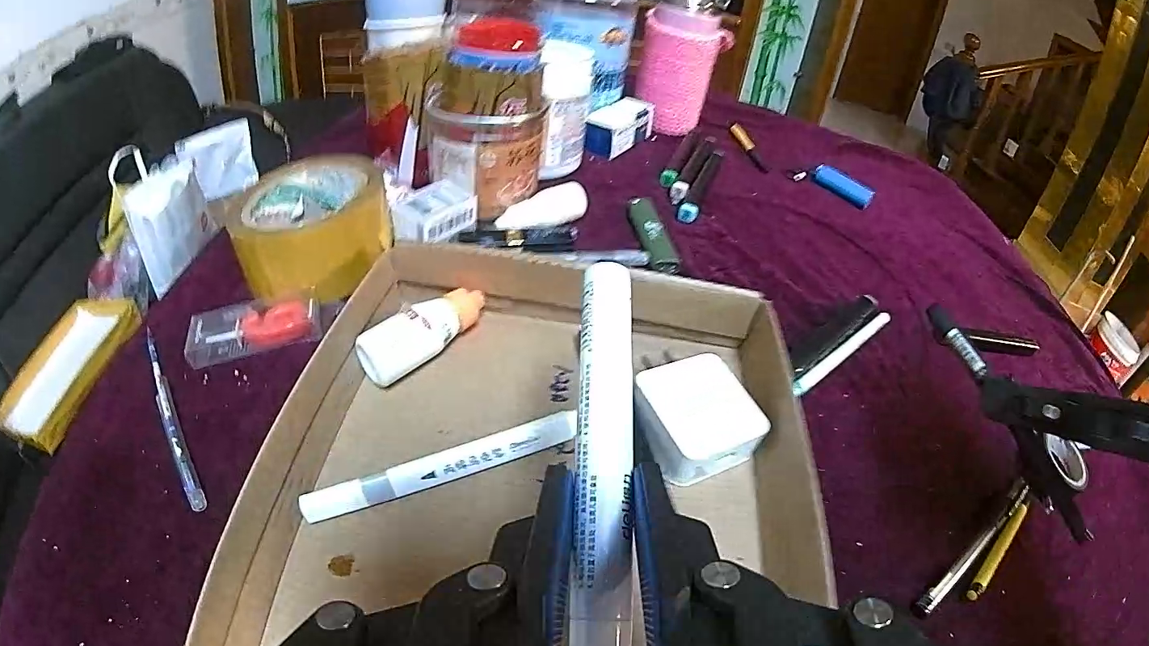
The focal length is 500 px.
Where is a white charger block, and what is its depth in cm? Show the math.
Location: (699, 416)
Edges: (673, 361), (726, 469)
Size in the image = √((726 - 673)² + (469 - 361)²) = 120 px
Actual size ≈ 5.5 cm
Depth = focal length · actual size / size in the image = 500 · 5.5 / 120 = 22.9 cm
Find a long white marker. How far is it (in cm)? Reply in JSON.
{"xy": [603, 419], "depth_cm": 12.9}
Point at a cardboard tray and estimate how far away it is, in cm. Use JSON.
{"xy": [800, 451], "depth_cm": 19.0}
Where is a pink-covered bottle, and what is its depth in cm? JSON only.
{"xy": [679, 63], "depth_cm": 45.0}
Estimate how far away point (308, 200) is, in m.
0.286
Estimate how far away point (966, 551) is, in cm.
19.4
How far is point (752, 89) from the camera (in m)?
1.278
